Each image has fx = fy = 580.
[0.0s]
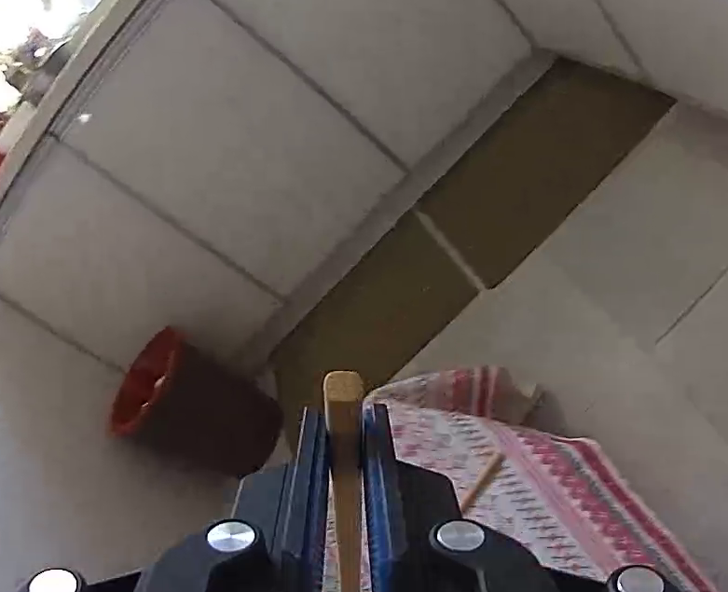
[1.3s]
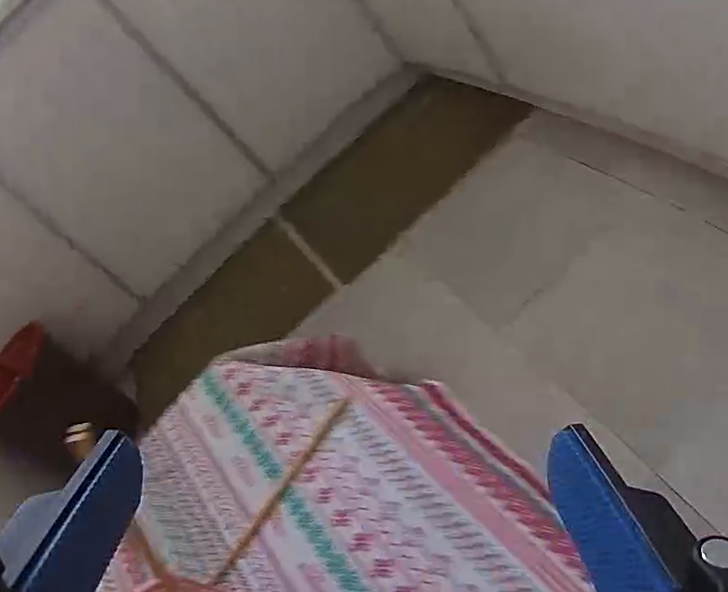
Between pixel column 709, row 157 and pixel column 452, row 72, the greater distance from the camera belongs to pixel column 452, row 72.
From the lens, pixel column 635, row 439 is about 0.57 metres away.
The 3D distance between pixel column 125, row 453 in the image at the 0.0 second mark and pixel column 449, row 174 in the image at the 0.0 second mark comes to 0.94 metres.
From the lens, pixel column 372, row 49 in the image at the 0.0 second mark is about 1.07 metres away.
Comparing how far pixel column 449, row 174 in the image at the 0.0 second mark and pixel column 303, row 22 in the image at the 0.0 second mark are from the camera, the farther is pixel column 449, row 174 in the image at the 0.0 second mark.
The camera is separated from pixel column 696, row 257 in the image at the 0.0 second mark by 0.71 metres.
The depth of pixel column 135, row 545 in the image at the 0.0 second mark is 0.95 metres.
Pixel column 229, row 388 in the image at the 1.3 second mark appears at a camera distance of 0.58 metres.
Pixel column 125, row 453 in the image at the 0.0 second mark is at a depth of 1.12 metres.
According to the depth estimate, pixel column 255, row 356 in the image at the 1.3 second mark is 0.63 metres from the camera.
